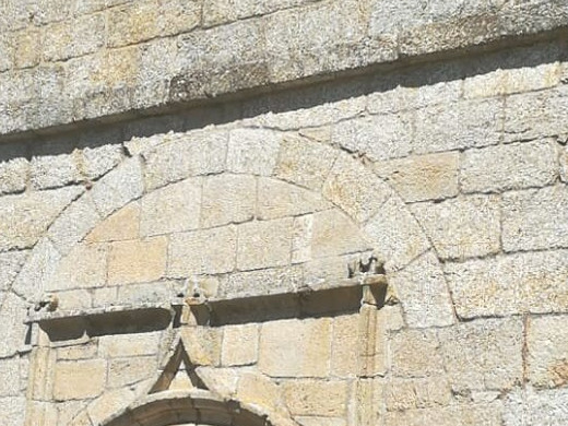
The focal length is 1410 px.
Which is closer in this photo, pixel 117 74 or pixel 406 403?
pixel 406 403

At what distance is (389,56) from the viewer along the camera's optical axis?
5609 mm

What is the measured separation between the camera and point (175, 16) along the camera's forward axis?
6305 mm

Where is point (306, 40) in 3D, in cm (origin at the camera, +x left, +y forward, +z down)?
(-9, 588, -71)

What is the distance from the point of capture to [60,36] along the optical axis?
6.63 m

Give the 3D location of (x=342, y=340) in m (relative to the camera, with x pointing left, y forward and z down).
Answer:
(-0.22, 5.42, 0.49)

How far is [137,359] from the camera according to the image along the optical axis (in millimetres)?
5931

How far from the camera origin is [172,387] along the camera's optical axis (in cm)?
578

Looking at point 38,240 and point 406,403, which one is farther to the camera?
point 38,240

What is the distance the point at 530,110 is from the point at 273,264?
1199 millimetres

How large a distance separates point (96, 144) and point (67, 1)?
2.48 feet

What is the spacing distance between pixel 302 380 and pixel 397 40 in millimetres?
1387

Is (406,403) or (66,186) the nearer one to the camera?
(406,403)

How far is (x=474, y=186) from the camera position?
533 cm

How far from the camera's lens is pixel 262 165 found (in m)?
5.88

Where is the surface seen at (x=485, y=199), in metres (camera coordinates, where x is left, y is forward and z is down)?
(-0.75, 5.29, -0.05)

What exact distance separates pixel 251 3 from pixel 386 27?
70cm

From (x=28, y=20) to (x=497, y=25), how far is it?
8.05 ft

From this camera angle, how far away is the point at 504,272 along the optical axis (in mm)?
5161

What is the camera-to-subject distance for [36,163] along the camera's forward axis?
21.5 ft

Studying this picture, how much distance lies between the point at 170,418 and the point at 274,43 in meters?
1.63
